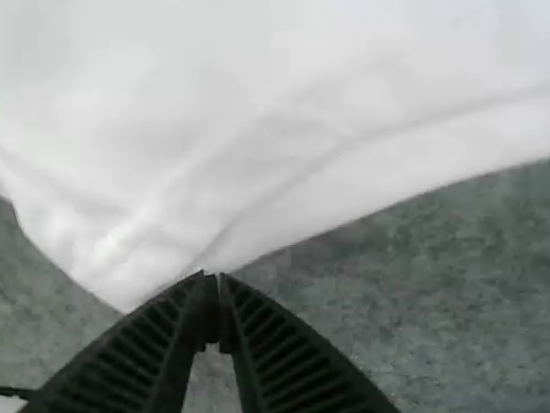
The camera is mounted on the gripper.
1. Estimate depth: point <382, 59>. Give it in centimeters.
11 cm.
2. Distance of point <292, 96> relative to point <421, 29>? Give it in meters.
0.03 m.
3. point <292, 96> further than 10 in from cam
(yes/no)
No.
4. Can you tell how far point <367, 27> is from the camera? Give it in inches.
4 in.
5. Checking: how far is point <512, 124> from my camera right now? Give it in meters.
0.12 m.
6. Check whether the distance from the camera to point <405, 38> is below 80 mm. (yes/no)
No.
